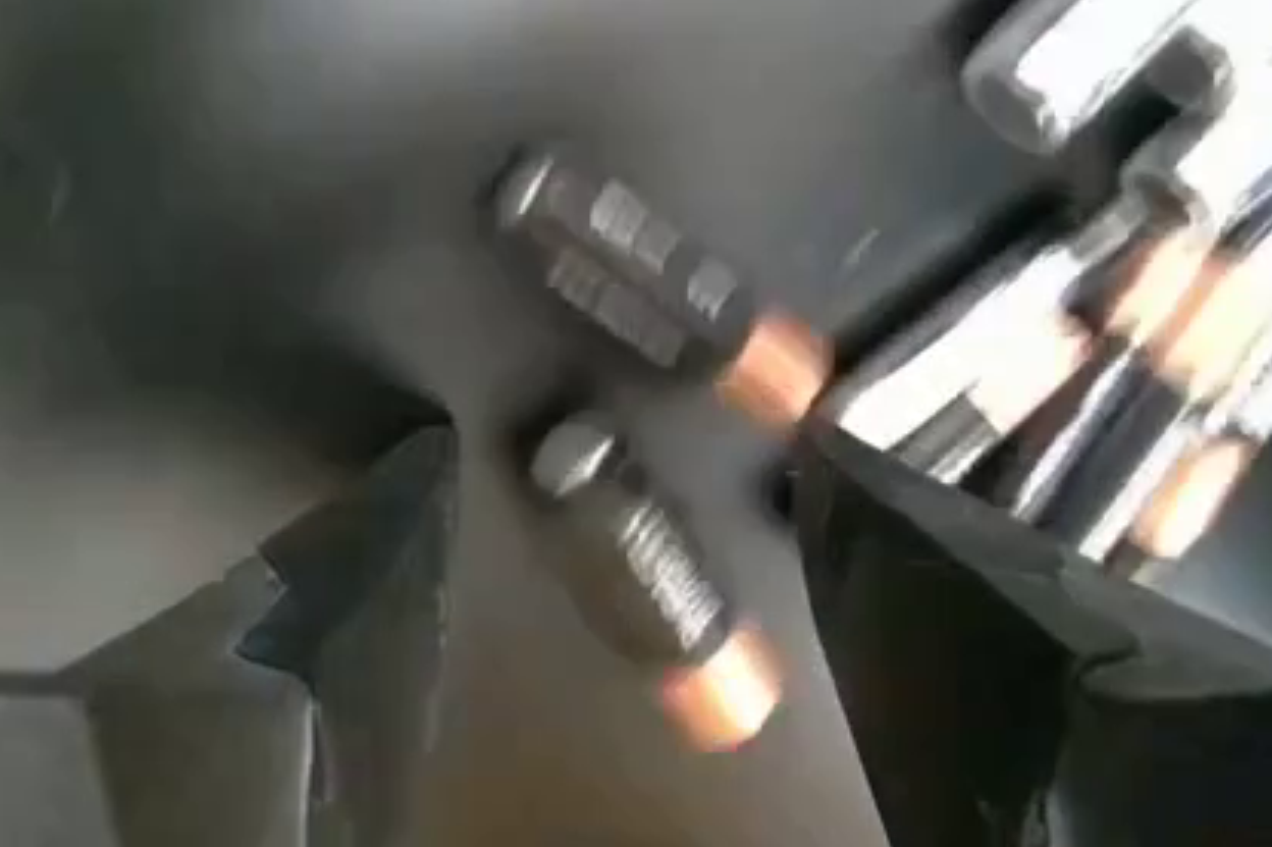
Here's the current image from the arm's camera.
What distance is the black-and-copper Duracell battery seen at 655,606 from the camera at? [mm]
Answer: Around 117 mm.
Would you mind estimating how wide the black-and-copper Duracell battery seen at 655,606 is? [mm]
Answer: Around 17 mm.
